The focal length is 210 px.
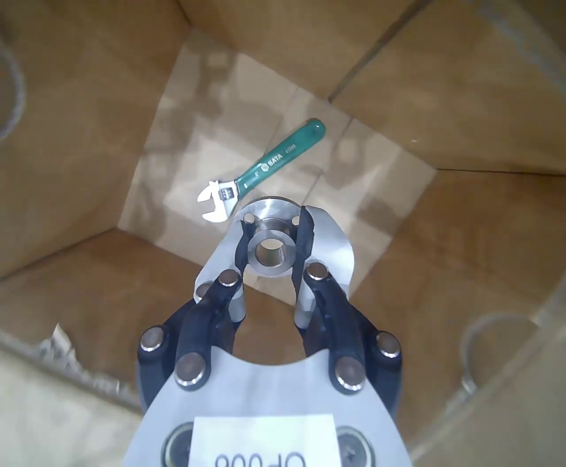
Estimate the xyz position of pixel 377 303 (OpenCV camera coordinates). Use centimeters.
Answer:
(11.2, 8.0, 22.4)

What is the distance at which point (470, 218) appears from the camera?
16.9cm

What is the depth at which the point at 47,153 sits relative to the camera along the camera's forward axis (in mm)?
129

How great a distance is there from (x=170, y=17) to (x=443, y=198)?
30.9cm

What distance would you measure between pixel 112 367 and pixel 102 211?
0.150 m

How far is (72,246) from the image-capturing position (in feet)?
0.581

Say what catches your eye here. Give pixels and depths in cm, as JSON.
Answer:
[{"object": "flanged metal hub", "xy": [269, 254], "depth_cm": 13.1}, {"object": "green-handled adjustable wrench", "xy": [260, 171], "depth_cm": 22.2}]

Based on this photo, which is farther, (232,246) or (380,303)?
(380,303)

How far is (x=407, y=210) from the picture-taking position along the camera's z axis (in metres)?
0.243

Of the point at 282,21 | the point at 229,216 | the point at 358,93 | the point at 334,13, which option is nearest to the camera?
the point at 334,13

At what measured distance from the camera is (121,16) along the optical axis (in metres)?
0.133

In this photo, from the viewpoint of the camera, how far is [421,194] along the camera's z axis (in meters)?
0.238

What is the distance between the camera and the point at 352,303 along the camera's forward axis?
25.9cm

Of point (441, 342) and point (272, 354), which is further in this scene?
point (272, 354)

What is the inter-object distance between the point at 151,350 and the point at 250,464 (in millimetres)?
43

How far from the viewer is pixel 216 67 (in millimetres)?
199

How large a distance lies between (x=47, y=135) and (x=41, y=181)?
31 mm

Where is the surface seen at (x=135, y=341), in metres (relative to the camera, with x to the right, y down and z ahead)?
(-0.093, 0.076, 0.142)
